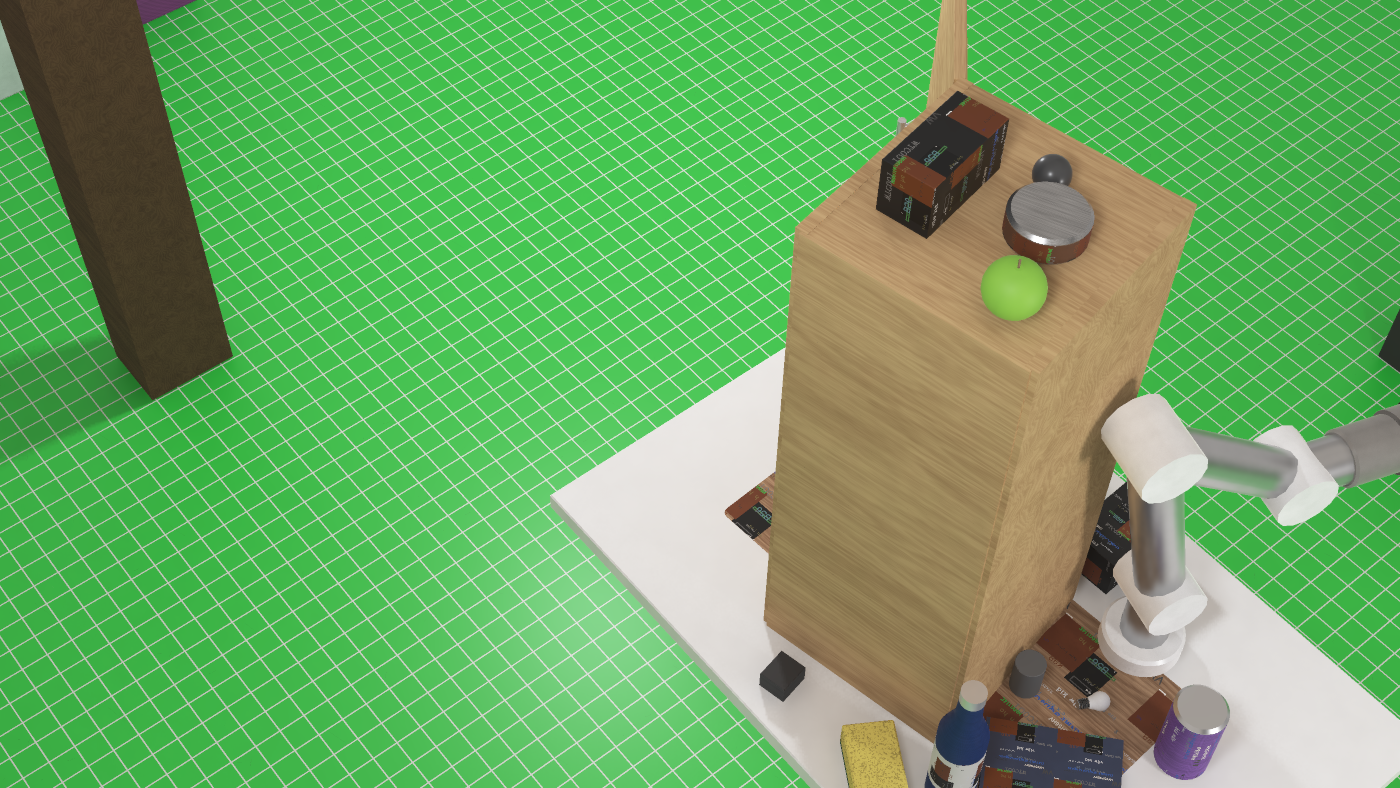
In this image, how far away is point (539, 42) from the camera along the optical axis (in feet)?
13.529

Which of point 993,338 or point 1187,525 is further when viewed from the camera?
point 1187,525

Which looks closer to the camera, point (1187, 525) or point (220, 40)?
point (1187, 525)

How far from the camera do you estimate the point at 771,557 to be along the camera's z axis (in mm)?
2334

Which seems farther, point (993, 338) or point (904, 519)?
point (904, 519)

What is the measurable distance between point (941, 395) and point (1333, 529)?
173.7 centimetres

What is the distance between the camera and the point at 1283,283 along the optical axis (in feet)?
12.237

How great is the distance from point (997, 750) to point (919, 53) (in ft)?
7.029

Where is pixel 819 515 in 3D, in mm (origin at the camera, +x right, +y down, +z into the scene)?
(136, 138, 2189)

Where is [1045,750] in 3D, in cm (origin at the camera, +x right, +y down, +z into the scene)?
(41.6, 43.0, 232.4)

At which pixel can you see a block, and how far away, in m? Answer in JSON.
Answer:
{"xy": [782, 676], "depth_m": 2.369}

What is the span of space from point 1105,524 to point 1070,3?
2057 mm

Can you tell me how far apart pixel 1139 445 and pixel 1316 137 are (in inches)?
86.19

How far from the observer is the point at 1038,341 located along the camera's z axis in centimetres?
179.8

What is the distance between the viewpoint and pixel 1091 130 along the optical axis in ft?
13.072

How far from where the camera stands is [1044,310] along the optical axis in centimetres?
182.2

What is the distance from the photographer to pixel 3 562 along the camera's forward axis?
3284 mm

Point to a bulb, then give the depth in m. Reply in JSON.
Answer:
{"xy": [1094, 702], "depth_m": 2.364}

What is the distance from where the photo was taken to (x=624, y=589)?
10.733 ft
